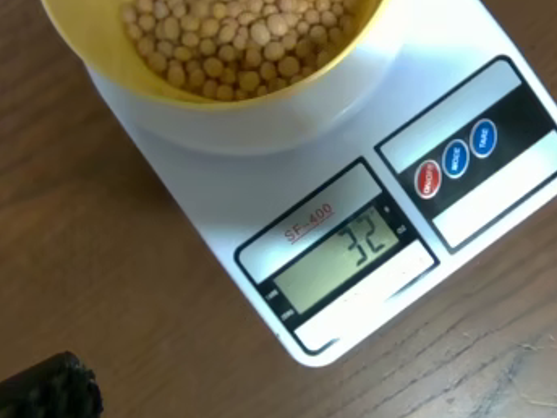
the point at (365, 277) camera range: 9 inches
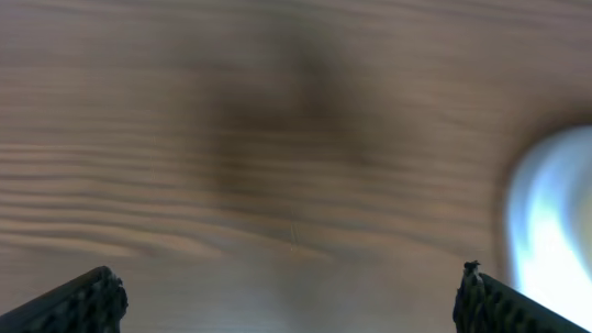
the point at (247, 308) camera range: 10 inches
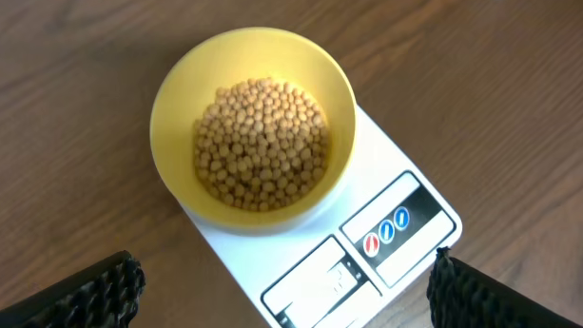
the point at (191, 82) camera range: 8 inches
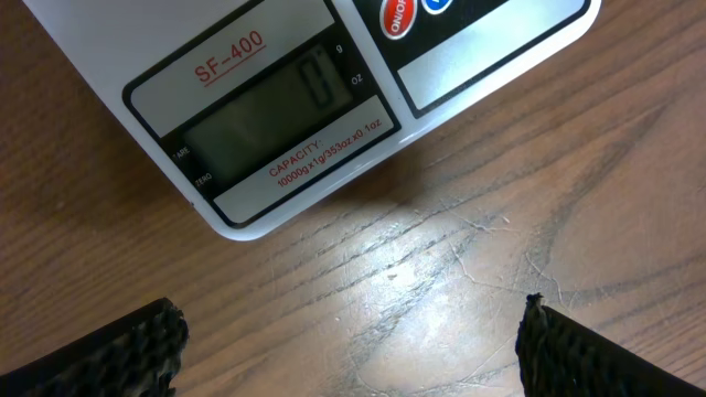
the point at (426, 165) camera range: 6 inches
